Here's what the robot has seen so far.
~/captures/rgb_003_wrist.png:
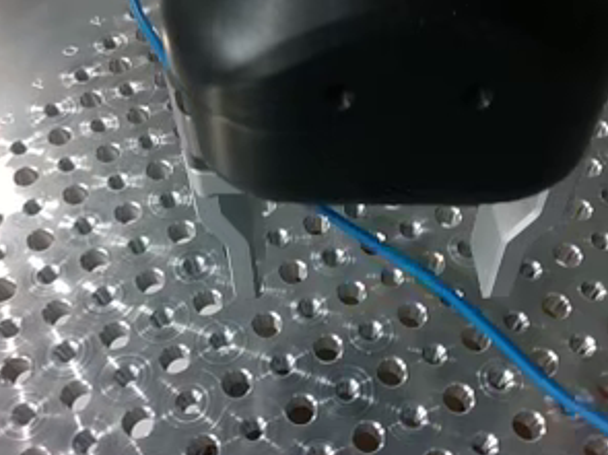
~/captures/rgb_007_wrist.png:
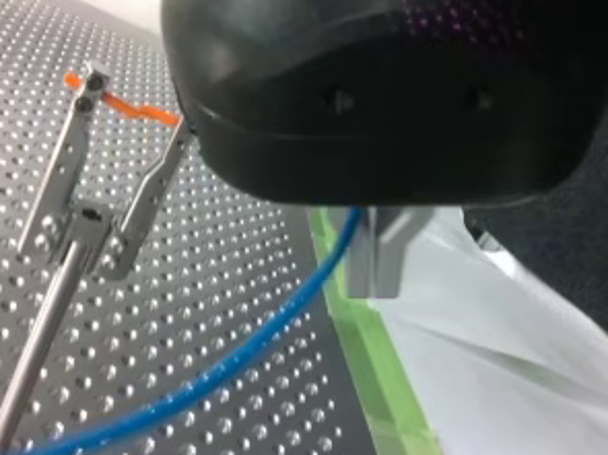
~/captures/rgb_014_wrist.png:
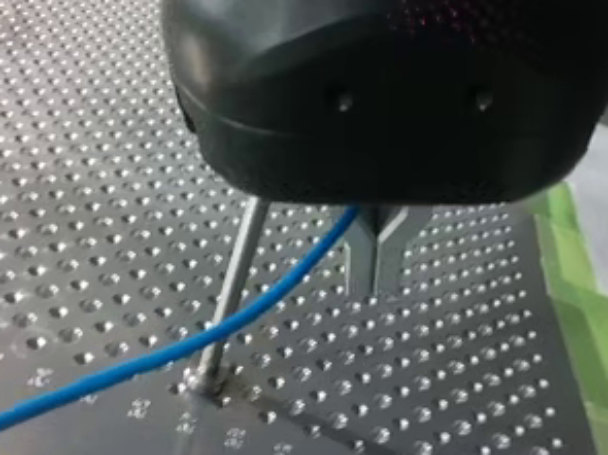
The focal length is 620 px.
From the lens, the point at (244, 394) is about 271 mm away.
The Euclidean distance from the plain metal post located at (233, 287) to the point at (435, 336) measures 148 mm.
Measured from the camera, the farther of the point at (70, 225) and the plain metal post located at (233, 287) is the point at (70, 225).
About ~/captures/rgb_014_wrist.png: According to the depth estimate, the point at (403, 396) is 297 mm from the camera.
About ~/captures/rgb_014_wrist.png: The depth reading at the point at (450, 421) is 293 mm.
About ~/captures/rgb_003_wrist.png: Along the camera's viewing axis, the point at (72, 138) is 234 mm out.
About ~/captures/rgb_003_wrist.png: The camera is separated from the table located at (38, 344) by 189 mm.
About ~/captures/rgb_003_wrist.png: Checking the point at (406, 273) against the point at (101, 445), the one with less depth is the point at (101, 445).
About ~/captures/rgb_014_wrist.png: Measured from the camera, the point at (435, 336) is 341 mm away.
